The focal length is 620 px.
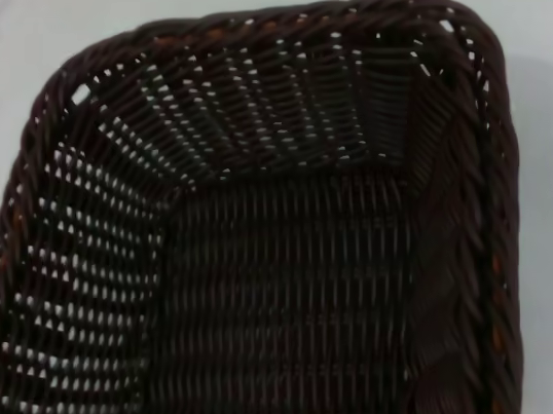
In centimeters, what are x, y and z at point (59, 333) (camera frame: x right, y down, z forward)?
(-11.1, 6.5, 32.1)

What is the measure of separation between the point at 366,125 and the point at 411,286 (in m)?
0.09

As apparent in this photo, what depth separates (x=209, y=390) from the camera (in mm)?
335

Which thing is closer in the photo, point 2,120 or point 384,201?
point 384,201

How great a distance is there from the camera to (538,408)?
291mm

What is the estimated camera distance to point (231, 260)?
36.0cm

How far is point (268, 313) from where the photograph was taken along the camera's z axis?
339mm

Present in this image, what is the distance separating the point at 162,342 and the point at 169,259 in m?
0.05

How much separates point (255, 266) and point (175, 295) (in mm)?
52

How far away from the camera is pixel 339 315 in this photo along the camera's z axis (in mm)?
325

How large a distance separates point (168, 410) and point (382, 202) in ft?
0.54

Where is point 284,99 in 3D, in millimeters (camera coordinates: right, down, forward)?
(4, -54, 315)

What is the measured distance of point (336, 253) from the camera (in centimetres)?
33.9

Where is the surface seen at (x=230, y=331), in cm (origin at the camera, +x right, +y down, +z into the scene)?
(-2.5, 6.9, 34.3)

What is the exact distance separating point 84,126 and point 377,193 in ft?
0.53

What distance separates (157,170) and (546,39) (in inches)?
9.24

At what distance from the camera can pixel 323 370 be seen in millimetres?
317

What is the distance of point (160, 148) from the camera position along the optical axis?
13.92 inches

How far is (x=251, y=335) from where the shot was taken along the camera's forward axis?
33.8 centimetres

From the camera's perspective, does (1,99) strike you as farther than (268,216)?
Yes

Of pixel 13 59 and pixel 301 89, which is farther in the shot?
pixel 13 59
